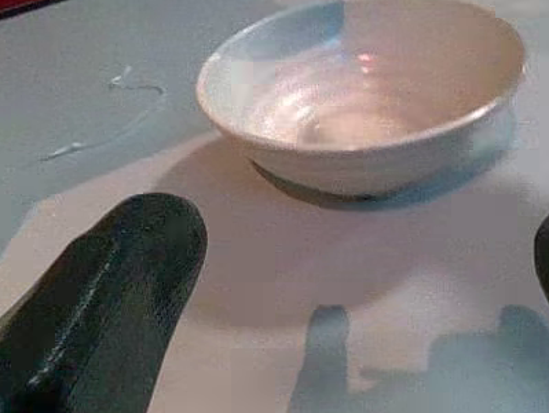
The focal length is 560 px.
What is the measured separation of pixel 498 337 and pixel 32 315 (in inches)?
7.08

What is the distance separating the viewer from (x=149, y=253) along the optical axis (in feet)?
0.265

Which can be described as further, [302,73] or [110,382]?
[302,73]

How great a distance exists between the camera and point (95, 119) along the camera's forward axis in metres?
0.396

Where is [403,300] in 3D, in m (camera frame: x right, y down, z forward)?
(0.052, 0.038, 0.225)

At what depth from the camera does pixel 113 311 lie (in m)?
0.069

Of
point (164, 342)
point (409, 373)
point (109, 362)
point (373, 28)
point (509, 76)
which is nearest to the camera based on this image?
point (109, 362)

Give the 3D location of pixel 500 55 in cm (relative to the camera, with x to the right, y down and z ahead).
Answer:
(10.7, -7.1, 25.5)

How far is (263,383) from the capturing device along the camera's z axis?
21.1 cm

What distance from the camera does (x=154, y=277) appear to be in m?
0.082

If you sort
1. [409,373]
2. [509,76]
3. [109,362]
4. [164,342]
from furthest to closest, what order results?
1. [509,76]
2. [409,373]
3. [164,342]
4. [109,362]

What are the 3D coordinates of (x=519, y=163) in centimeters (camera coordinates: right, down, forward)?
(12.2, -2.1, 27.0)

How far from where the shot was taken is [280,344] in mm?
223

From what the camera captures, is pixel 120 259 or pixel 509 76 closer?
pixel 120 259

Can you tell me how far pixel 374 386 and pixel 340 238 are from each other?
0.075 metres

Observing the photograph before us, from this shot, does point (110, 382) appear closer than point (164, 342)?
Yes

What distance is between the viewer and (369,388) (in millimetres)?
200

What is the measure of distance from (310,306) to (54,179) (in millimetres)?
193

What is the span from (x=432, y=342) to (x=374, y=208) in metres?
0.078

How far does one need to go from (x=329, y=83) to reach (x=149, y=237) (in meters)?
0.253

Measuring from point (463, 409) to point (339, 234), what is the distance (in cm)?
9.7

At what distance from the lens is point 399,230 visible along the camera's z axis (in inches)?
9.96

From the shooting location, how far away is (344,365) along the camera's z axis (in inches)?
8.25
